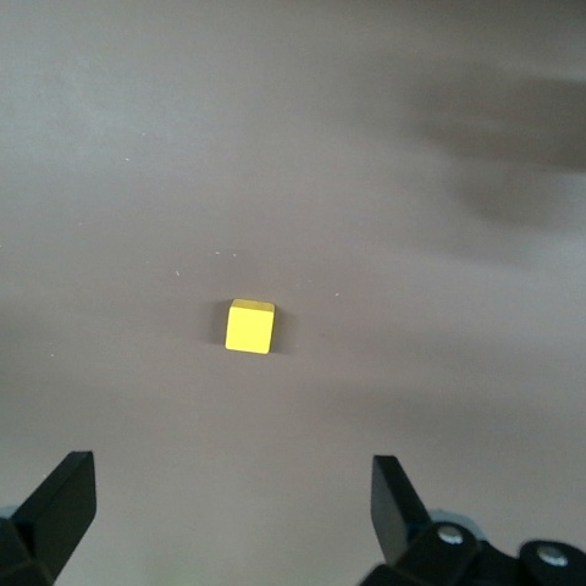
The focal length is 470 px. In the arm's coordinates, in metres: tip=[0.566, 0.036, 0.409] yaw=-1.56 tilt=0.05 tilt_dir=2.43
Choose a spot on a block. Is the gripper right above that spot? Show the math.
Block: pixel (250, 325)
Going straight down, the gripper lands at: (268, 291)
Error right in the image ≈ -0.020 m
Error up in the image ≈ -0.032 m
Image right, in the arm's axes = (cos(yaw), sin(yaw)) = (cos(-1.56), sin(-1.56)) = (0.011, -1.000)
Image up, in the arm's axes = (-sin(yaw), cos(yaw)) = (1.000, 0.011)
Move = error right · image right + error up · image up = -0.020 · (0.011, -1.000) + (-0.032) · (1.000, 0.011) = (-0.032, 0.020) m
New position = tip + move = (0.566, 0.036) + (-0.032, 0.020) = (0.534, 0.056) m
Length of the move = √((-0.032)² + 0.020²) = 0.038 m
Lined up (within 0.02 m)? 0.038 ≥ 0.02, so no
